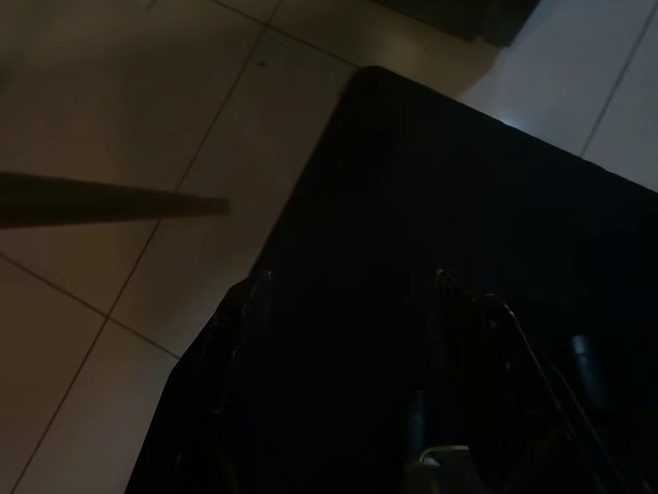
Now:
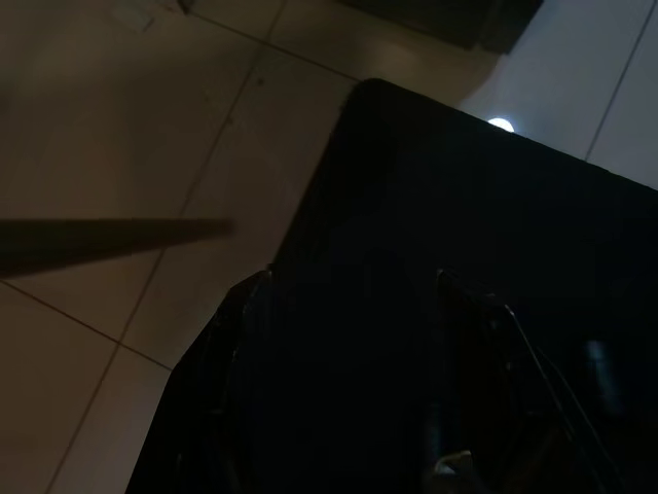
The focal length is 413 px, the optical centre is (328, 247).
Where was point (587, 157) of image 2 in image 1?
[583, 155]
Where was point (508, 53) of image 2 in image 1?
[508, 46]
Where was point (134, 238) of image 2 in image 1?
[125, 205]
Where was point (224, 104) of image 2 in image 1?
[224, 85]
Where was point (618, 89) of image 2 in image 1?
[616, 88]
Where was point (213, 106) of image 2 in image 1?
[213, 86]
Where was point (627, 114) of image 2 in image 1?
[624, 113]
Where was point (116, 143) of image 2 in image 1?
[114, 119]
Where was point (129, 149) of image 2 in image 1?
[126, 125]
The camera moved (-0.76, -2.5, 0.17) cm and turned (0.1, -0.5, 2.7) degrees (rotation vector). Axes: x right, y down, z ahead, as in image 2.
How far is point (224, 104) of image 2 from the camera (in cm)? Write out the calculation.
In image 1: (224, 85)
Lens distortion: small
Corrected for the turn = (224, 85) rotated by (-0.1, 0.5, -2.7) degrees = (220, 91)
Shift in y = 91 - 104 = -13 px
Pixels from centre = 91 - 247 = -156 px
Depth = (focal length · move down - pixels from centre · move ahead) / shift = (413 · (-2.5) - (-156) · 0.17) / (-13) = (-1032.5 - (-26.52)) / (-13) = -1005.98 / (-13) = 77.4 cm
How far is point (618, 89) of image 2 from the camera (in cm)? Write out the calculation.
In image 1: (616, 88)
Lens distortion: small
Corrected for the turn = (616, 88) rotated by (-0.1, 0.5, -2.7) degrees = (613, 74)
Shift in y = 74 - 89 = -15 px
Pixels from centre = 74 - 247 = -173 px
Depth = (focal length · move down - pixels from centre · move ahead) / shift = (413 · (-2.5) - (-173) · 0.17) / (-15) = (-1032.5 - (-29.41)) / (-15) = -1003.09 / (-15) = 66.9 cm
